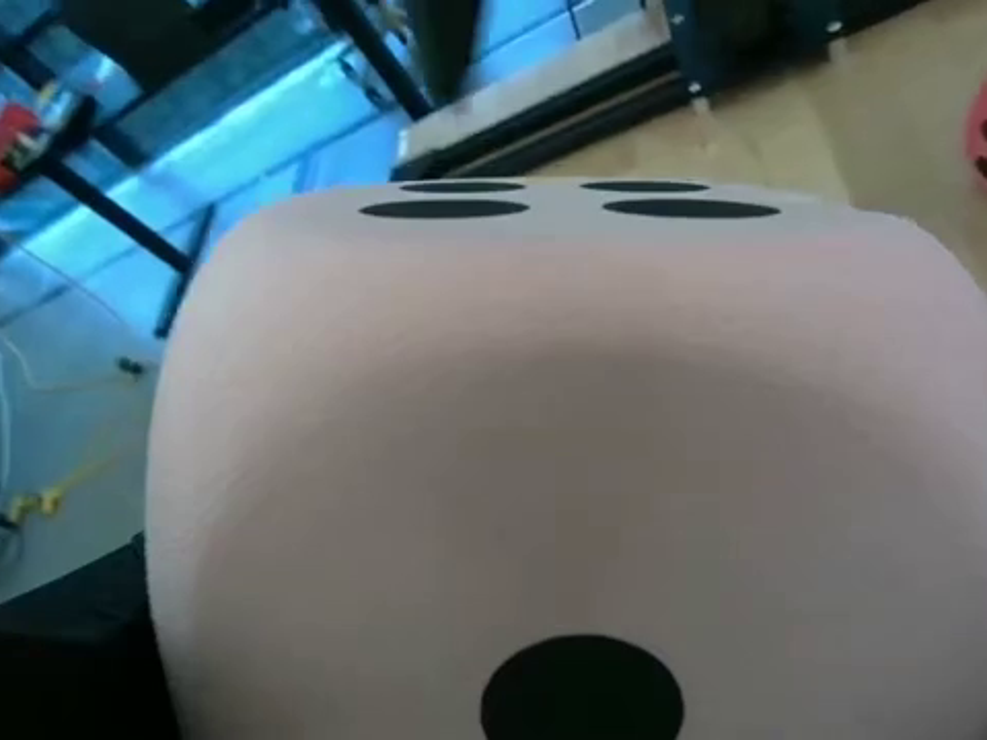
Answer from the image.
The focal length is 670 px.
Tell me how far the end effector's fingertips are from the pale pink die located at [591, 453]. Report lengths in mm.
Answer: 59
